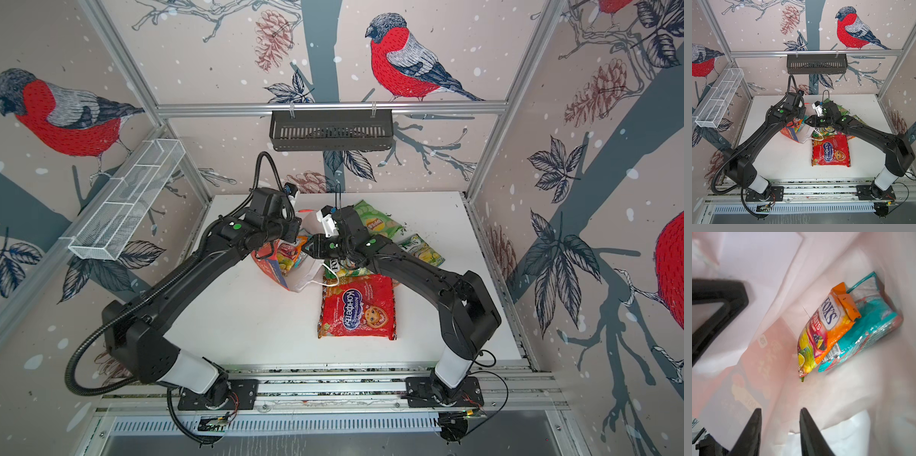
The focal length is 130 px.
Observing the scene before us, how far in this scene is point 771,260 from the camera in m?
0.071

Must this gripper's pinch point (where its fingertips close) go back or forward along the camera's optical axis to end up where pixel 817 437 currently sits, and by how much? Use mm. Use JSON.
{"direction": "back", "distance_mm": 24}

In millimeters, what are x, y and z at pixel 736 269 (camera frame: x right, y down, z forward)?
(-36, -38, 62)

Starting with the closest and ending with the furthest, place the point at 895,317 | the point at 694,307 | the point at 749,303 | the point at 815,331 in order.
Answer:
the point at 694,307 < the point at 749,303 < the point at 895,317 < the point at 815,331

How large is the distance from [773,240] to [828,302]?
0.468 feet

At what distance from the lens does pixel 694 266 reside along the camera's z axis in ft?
0.161

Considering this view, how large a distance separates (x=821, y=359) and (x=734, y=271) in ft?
0.541

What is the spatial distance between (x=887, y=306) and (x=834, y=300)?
63mm

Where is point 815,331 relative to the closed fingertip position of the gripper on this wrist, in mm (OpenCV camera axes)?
(35, -68, 116)

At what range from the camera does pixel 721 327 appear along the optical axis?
75 millimetres

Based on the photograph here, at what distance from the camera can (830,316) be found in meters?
0.192

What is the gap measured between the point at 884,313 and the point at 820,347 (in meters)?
0.083

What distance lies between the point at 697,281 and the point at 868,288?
8.03 inches

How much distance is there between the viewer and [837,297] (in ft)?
0.656

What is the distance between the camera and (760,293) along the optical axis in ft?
0.271

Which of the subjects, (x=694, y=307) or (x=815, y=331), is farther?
(x=815, y=331)

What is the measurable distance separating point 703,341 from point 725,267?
4.7cm

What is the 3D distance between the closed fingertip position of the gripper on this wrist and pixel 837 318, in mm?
138

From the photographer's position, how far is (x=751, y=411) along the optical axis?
0.564ft

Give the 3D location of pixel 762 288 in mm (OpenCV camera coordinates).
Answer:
(-28, -35, 80)

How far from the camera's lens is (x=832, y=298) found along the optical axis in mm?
201

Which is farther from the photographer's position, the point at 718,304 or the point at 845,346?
the point at 845,346

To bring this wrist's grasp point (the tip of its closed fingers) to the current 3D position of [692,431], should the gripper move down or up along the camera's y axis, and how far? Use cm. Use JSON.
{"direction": "down", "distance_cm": 37.6}

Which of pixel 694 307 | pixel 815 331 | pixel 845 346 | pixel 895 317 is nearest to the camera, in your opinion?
pixel 694 307

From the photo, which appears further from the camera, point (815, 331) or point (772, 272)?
point (815, 331)

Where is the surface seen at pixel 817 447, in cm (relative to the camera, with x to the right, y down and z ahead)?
(0.6, 4.6, 6.3)

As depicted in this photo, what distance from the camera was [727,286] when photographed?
63 millimetres
